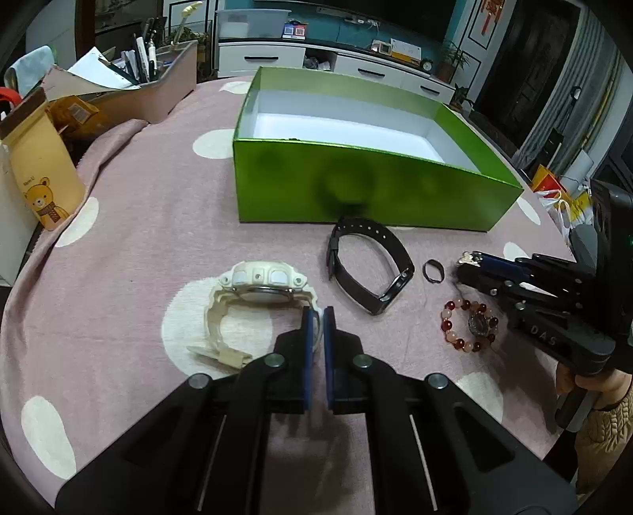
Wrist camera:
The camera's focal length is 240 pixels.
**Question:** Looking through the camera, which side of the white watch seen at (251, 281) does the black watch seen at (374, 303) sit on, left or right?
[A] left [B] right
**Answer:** B

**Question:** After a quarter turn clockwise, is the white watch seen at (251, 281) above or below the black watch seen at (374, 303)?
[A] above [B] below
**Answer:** A

